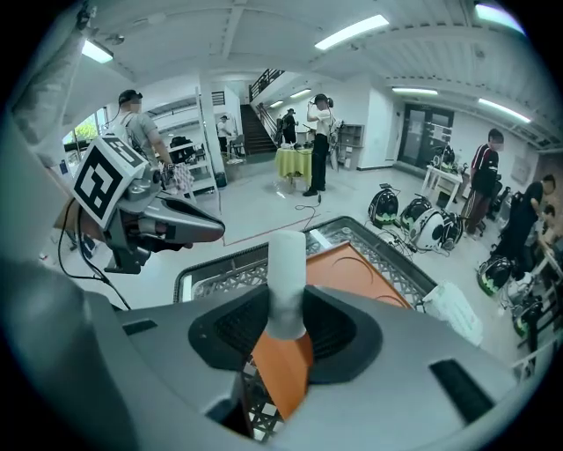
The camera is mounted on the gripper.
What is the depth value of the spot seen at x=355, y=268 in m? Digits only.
0.24

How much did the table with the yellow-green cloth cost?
Can't tell from the photo.

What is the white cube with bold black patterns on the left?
It is a cube with black-and-white square markers on its faces, attached to a gripper device.

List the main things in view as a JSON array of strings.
["gripper", "white cylindrical object", "marker cube", "dark crate", "orange-brown panel", "people", "backpacks", "table with yellow-green cloth", "shelves", "staircase", "ceiling lights"]

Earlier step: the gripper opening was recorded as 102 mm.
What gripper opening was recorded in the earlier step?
The recorded gripper opening was 102 mm.

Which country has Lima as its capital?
Peru

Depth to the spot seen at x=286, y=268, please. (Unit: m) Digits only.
0.10

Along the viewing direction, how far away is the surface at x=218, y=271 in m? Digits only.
0.33

